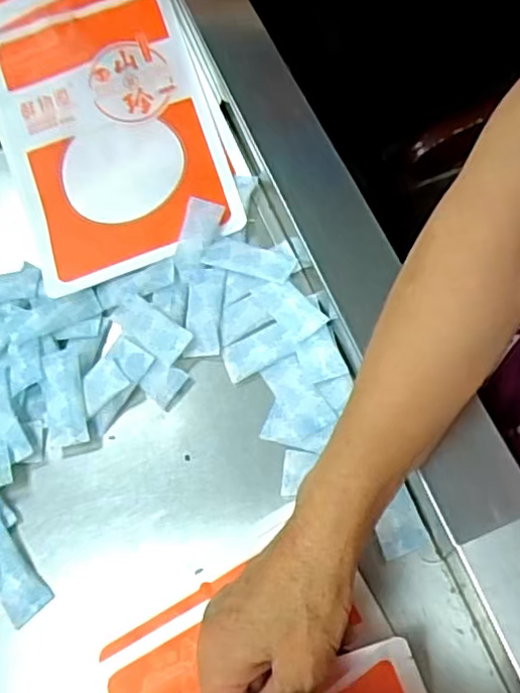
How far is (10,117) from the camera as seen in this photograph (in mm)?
559

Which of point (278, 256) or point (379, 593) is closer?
point (379, 593)

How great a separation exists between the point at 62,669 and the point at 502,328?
326 mm

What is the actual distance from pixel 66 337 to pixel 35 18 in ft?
0.996

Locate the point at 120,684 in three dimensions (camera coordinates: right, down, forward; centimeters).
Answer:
(-8.0, 19.3, 37.8)

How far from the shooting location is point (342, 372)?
426 millimetres

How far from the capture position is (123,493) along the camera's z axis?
17.53 inches

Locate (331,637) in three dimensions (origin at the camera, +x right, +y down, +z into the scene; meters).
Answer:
(0.034, 0.137, 0.307)

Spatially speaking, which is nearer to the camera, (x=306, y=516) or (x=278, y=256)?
(x=306, y=516)

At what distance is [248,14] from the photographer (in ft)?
1.689

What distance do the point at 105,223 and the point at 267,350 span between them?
0.183 meters

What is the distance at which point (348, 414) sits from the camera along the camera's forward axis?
0.318m

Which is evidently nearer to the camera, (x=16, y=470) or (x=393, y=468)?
(x=393, y=468)

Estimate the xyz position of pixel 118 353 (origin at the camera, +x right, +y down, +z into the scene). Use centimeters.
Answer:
(-10.3, 0.5, 47.3)

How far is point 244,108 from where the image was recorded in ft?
1.541

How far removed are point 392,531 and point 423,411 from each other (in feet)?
0.364

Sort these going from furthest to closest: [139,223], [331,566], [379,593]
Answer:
[139,223] → [379,593] → [331,566]

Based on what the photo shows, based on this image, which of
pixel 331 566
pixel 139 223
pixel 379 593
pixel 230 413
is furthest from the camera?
pixel 139 223

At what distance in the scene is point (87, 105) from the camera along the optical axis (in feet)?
1.794

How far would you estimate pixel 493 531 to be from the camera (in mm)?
325

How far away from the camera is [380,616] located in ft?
1.236

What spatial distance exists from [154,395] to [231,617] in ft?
0.609

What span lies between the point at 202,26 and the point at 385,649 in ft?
1.580
